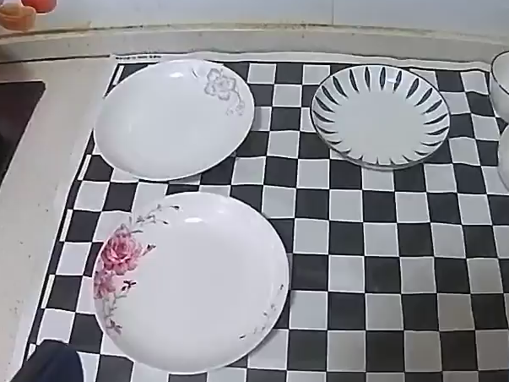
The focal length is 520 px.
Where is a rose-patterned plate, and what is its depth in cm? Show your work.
Location: (192, 281)
Edges: (93, 302), (288, 263)
Span in the image = √((288 − 93)² + (302 − 263)²) = 199 px
Physical span ≈ 21.8 cm
Distance from the camera = focal length × physical span ÷ span in the image = 520 × 21.8 ÷ 199 = 57.0 cm
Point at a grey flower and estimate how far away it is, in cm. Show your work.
Location: (175, 118)
Edges: (103, 158), (244, 81)
Span in the image = √((244 − 103)² + (158 − 81)²) = 161 px
Physical span ≈ 22.1 cm
Distance from the camera = focal length × physical span ÷ span in the image = 520 × 22.1 ÷ 161 = 71.4 cm
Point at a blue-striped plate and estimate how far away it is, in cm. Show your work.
Location: (381, 118)
Edges: (311, 117), (449, 117)
Span in the image = 449 − 311 = 138 px
Physical span ≈ 19.2 cm
Distance from the camera = focal length × physical span ÷ span in the image = 520 × 19.2 ÷ 138 = 72.3 cm
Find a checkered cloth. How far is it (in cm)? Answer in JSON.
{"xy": [461, 311], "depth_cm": 54.0}
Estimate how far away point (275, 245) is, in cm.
56.2
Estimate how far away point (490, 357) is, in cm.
50.8
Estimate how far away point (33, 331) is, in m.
0.52
